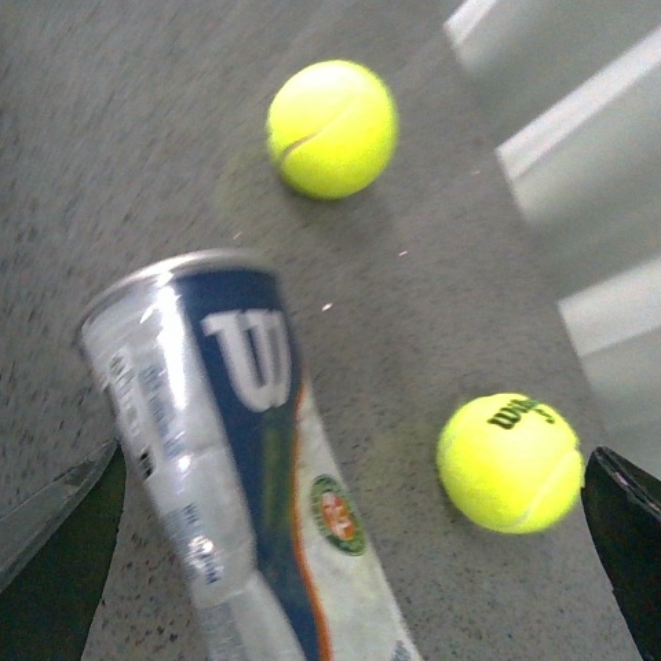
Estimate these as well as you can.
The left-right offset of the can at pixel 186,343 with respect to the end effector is 39 mm to the left.
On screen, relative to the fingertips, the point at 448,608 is lower.
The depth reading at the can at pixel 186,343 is 148 mm.
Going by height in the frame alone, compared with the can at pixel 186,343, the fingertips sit lower.
